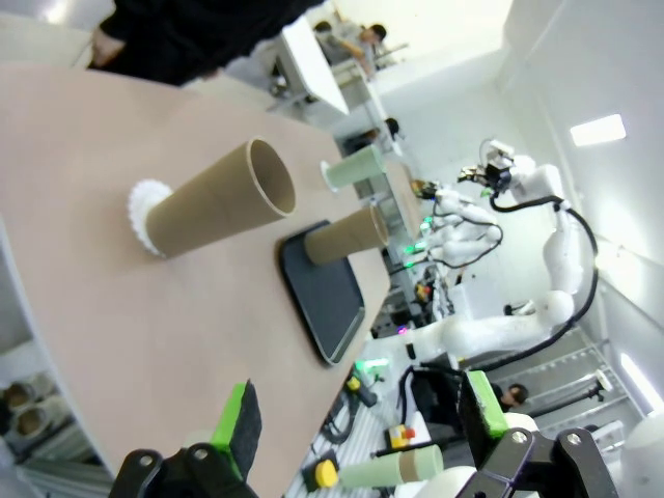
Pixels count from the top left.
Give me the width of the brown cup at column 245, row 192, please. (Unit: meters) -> 0.071
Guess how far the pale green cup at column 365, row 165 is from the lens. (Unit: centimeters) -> 101.7
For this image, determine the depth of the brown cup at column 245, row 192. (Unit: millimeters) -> 335
